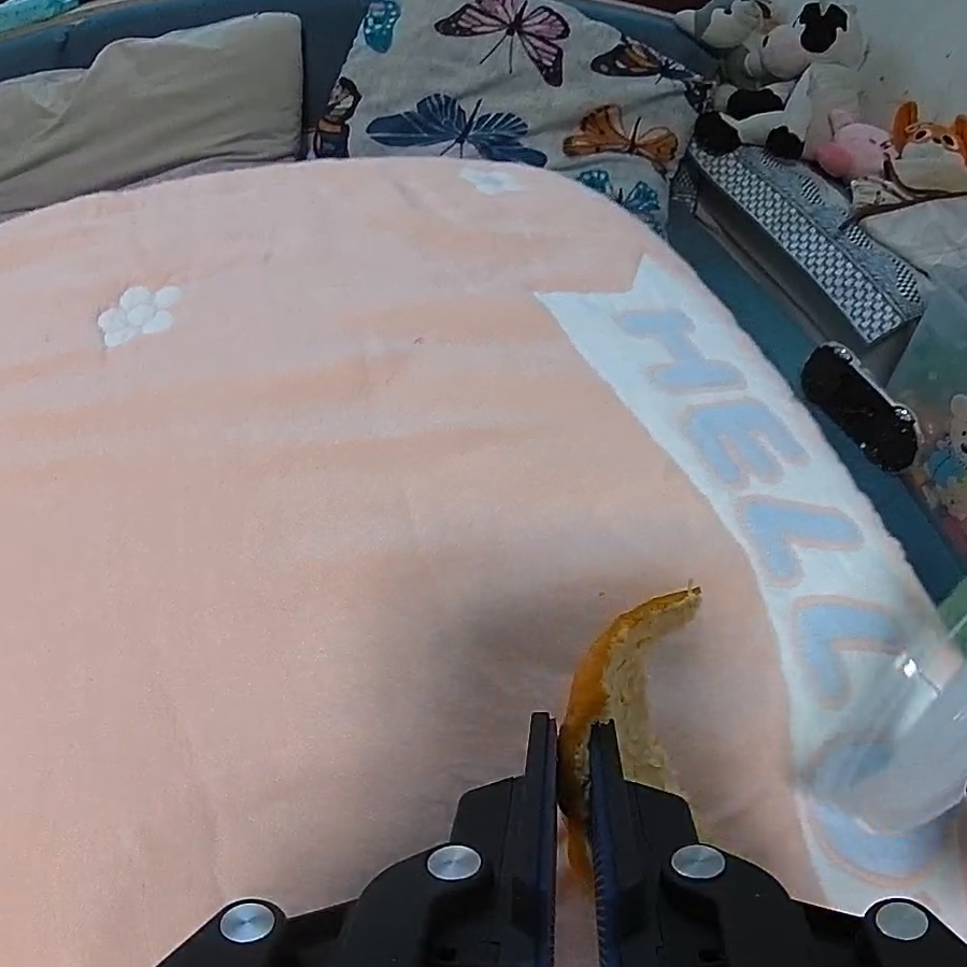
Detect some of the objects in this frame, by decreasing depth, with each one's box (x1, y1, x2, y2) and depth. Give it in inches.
1. teddy bear: [696, 0, 867, 160]; 34.4 in
2. teddy bear: [813, 108, 895, 181]; 32.7 in

